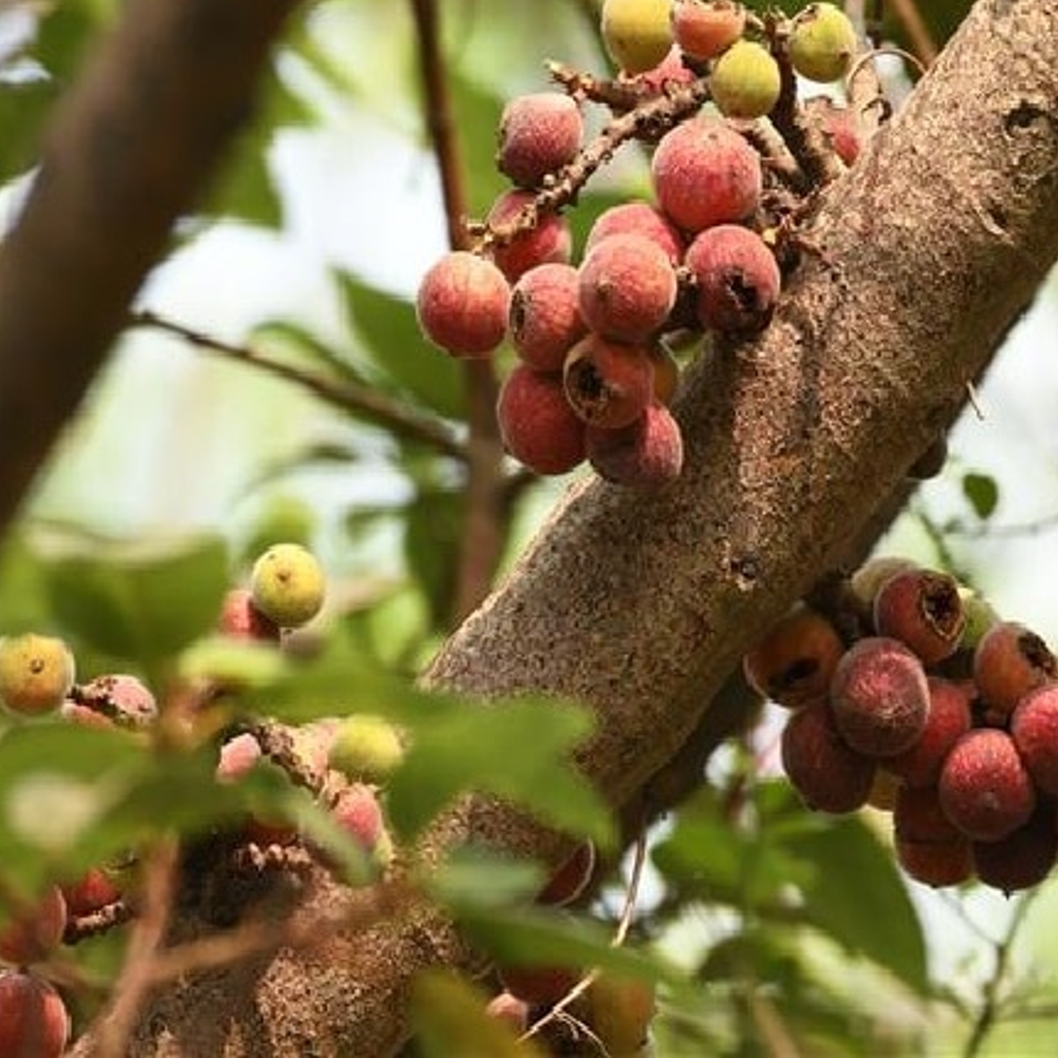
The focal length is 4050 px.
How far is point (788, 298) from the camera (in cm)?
95.2
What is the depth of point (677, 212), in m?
0.944
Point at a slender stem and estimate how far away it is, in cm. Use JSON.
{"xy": [453, 215], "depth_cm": 126.7}
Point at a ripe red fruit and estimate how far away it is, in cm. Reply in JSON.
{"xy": [879, 697], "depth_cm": 97.5}
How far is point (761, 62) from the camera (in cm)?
95.7
